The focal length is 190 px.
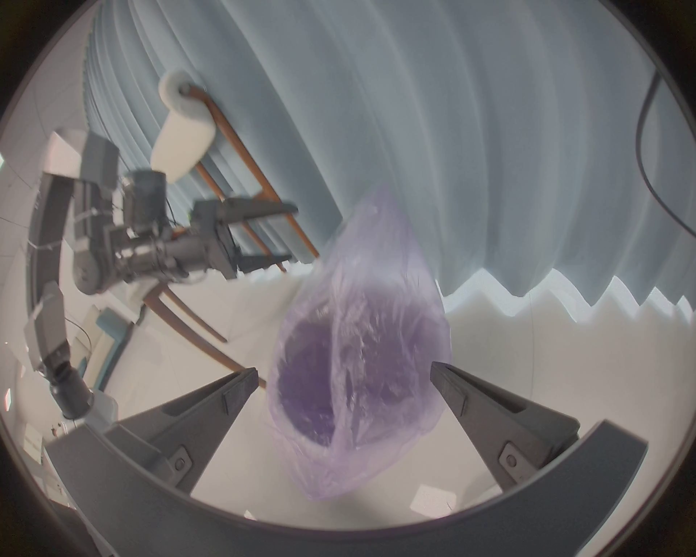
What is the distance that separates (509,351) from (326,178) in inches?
21.11

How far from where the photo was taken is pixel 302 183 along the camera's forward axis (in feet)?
1.421

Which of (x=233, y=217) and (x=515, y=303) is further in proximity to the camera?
(x=515, y=303)

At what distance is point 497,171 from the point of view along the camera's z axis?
24.6 cm

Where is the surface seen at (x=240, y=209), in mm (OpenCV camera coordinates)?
(-121, -79, 187)

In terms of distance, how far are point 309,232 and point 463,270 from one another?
0.411 meters

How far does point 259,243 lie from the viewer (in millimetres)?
750

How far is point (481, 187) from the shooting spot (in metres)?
0.286

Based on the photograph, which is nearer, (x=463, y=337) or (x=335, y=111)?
(x=335, y=111)

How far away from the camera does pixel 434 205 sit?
0.947 ft

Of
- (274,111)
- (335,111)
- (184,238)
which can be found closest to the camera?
(184,238)

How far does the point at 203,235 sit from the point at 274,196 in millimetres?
288

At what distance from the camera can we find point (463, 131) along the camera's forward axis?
21.6cm

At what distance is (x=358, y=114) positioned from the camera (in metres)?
0.277

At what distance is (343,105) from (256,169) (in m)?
0.240

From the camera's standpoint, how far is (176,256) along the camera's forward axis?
0.189m

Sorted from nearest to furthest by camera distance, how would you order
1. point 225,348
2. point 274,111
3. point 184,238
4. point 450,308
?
point 184,238
point 274,111
point 450,308
point 225,348

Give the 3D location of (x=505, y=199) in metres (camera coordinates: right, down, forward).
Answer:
(0.287, -0.144, 0.264)

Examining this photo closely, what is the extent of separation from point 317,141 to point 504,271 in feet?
1.585

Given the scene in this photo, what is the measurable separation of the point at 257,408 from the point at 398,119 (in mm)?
751

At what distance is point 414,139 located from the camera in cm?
23.1

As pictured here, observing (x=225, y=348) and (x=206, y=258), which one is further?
(x=225, y=348)

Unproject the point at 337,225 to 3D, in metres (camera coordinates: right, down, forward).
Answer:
(-0.030, -0.158, 0.536)
